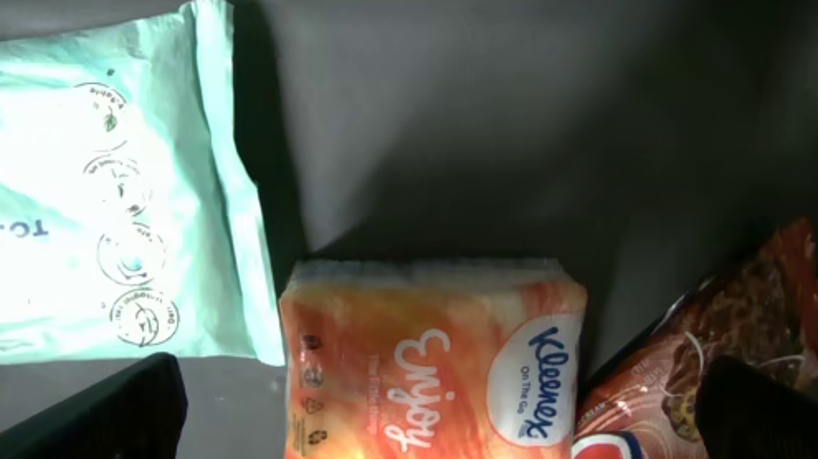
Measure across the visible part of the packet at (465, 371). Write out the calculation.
Physical size ≈ 6.8 cm
Edge pixels: (290, 373), (576, 370)
Size in the image = √((576 − 290)² + (373 − 370)²) = 286 px
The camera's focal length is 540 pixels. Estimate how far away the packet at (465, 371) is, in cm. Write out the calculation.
Depth = focal length × physical size / size in the image = 540 × 6.8 / 286 = 12.8 cm
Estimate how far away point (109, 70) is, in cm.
11.2
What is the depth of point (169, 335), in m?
0.12
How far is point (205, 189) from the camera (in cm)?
12.1
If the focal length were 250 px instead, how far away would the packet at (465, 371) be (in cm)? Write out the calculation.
Depth = focal length × physical size / size in the image = 250 × 6.8 / 286 = 5.9 cm
